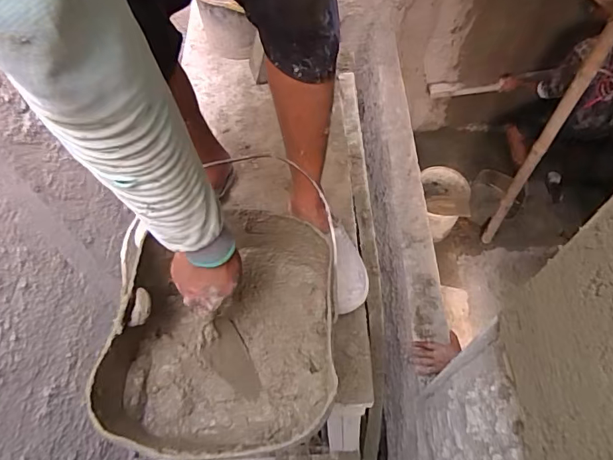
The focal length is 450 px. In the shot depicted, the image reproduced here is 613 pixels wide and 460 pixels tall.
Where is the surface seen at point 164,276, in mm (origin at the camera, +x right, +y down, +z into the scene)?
(-240, 78, 781)

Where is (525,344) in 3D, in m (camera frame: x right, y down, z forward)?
(0.291, 0.152, 0.581)

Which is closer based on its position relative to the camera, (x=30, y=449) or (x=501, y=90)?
(x=30, y=449)

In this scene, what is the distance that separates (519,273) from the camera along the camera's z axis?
2.370 m

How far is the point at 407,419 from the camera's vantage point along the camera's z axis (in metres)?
1.428

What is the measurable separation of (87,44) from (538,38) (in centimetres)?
223.0

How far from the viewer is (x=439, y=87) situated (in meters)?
2.361

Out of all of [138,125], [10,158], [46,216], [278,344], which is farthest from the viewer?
[46,216]

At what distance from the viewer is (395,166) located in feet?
5.649

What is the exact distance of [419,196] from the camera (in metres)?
1.631

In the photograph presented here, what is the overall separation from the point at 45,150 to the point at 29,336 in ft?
1.692

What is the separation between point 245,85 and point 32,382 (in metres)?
0.972

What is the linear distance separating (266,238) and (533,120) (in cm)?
212.4

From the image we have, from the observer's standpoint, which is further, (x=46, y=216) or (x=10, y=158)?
(x=46, y=216)

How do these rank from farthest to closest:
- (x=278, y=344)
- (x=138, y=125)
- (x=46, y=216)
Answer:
(x=46, y=216)
(x=278, y=344)
(x=138, y=125)

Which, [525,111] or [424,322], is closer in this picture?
[424,322]

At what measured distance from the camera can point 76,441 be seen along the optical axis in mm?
1456

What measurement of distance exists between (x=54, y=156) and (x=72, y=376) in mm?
673

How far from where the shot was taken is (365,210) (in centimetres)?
114.8

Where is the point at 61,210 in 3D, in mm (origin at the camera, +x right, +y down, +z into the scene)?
(-737, -60, 1392)

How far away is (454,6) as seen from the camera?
6.539 ft

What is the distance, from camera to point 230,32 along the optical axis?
104.2cm

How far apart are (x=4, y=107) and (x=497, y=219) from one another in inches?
84.09
